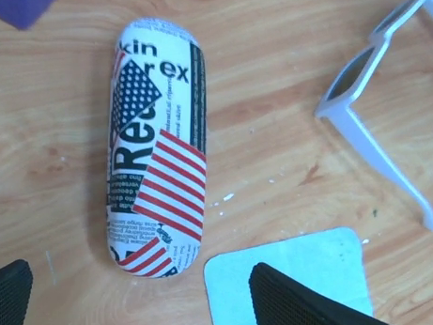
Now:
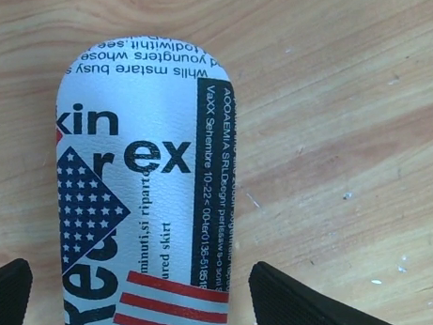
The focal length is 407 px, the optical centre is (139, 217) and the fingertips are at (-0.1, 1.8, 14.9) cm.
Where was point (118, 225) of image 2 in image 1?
[156, 101]
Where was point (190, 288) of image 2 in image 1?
[189, 147]
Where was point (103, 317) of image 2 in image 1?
[145, 154]
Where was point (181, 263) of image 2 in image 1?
[185, 130]
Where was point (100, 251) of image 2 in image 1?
[146, 114]
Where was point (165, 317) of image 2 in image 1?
[178, 161]
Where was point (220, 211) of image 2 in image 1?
[201, 108]
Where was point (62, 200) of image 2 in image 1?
[124, 87]
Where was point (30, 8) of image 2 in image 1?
[87, 8]
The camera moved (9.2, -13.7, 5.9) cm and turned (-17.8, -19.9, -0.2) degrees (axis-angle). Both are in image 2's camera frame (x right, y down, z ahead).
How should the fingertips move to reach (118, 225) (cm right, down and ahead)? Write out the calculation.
In image 1: (156, 101)
Lens distortion: small
With the camera's turn undone = (156, 101) rotated by (17.8, 19.9, 0.2) degrees = (324, -74)
Parallax in y = -74 - 225 = -299 px
Pixels from centre = -74 - 217 = -291 px
Depth = (focal length × move down - pixels from centre × move ahead) / parallax = (407 × (-13.7) - (-291) × 5.9) / (-299) = (-5575.9 - (-1716.9)) / (-299) = -3859 / (-299) = 12.9 cm
Right of the camera = (x - centre x) × depth / focal length = (118 - 139) × 12.9 / 407 = -0.7 cm
Down from the camera = (y - centre y) × depth / focal length = (225 - 217) × 12.9 / 407 = 0.3 cm
Offset = (right, down, depth) - fingertips = (-0.7, 0.3, 12.9) - (-0.1, 1.8, 14.9) = (-0.6, -1.5, -2.0) cm
Would closing now pinch that exact spot? no
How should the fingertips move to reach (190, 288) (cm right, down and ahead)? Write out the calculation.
In image 1: (189, 147)
Lens distortion: small
With the camera's turn undone = (189, 147) rotated by (17.8, 19.9, 0.2) degrees = (364, -15)
Parallax in y = -15 - 288 = -303 px
Pixels from centre = -15 - 217 = -232 px
Depth = (focal length × move down - pixels from centre × move ahead) / parallax = (407 × (-13.7) - (-232) × 5.9) / (-303) = (-5575.9 - (-1368.8)) / (-303) = -4207.1 / (-303) = 13.9 cm
Right of the camera = (x - centre x) × depth / focal length = (190 - 139) × 13.9 / 407 = 1.7 cm
Down from the camera = (y - centre y) × depth / focal length = (288 - 217) × 13.9 / 407 = 2.4 cm
Offset = (right, down, depth) - fingertips = (1.7, 2.4, 13.9) - (-0.1, 1.8, 14.9) = (1.8, 0.6, -1.0) cm
Would closing now pinch that exact spot? yes
